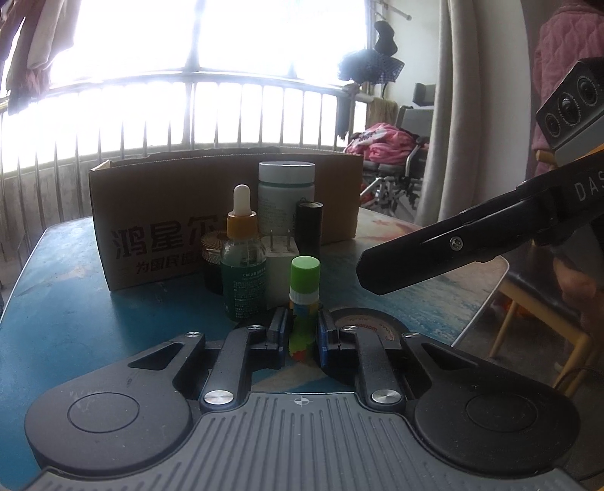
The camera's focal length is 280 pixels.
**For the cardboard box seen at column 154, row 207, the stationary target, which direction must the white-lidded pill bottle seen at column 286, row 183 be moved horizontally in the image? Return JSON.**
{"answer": "left"}

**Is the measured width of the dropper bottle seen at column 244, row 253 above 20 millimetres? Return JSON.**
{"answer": true}

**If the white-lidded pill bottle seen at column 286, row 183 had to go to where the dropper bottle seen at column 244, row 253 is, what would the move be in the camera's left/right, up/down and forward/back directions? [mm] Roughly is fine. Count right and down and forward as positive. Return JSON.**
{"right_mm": -24, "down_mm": 59, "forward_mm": -53}

